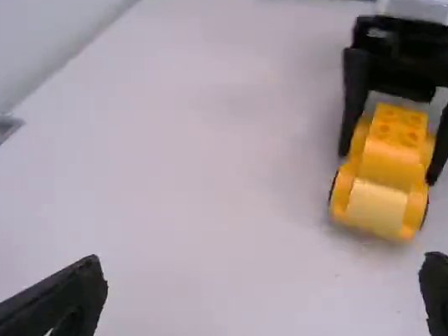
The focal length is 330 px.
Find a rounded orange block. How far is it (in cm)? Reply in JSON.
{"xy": [378, 196], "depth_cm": 19.8}
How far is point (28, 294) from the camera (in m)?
0.07
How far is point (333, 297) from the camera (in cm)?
20.3
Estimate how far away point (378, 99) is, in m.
0.31
